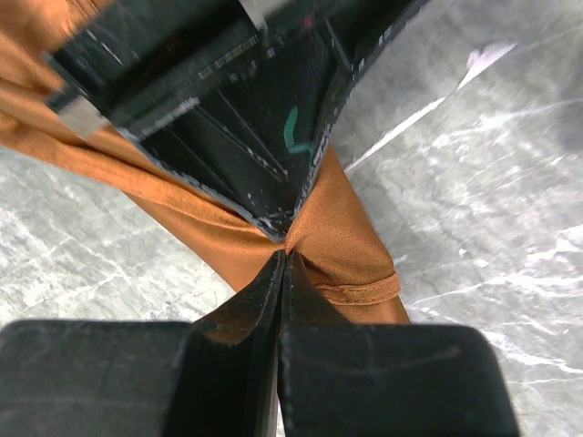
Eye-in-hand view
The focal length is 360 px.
> Who's farther from the camera here, pixel (547, 41) or pixel (290, 167)? Use a full sentence.
In terms of distance to the camera, between pixel (547, 41) and pixel (290, 167) the larger belongs to pixel (547, 41).
> Identify whichever of pixel (61, 187) and pixel (372, 315) lies farther from the camera. Use a full sentence.
Seen from the camera, of pixel (61, 187) and pixel (372, 315) the further one is pixel (61, 187).
> From the camera, how far is pixel (526, 190)? Use a full sentence.
From where the picture was taken, pixel (526, 190) is about 170mm away.
